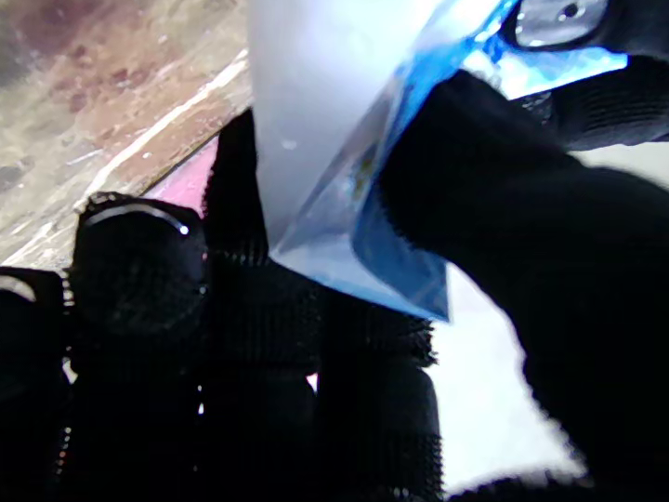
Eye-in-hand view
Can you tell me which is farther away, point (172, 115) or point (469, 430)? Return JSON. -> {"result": "point (469, 430)"}
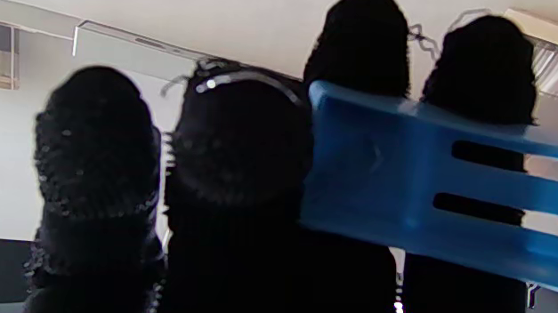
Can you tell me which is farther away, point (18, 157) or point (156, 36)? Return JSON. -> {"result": "point (18, 157)"}
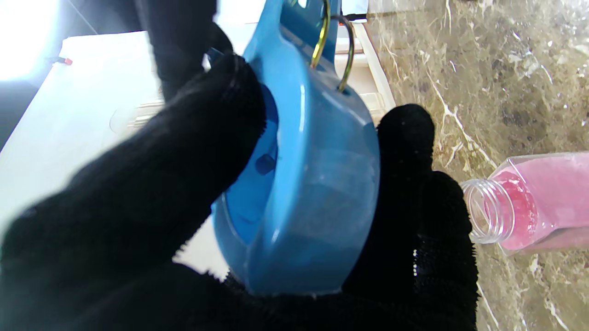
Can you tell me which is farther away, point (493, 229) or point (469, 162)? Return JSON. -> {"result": "point (469, 162)"}
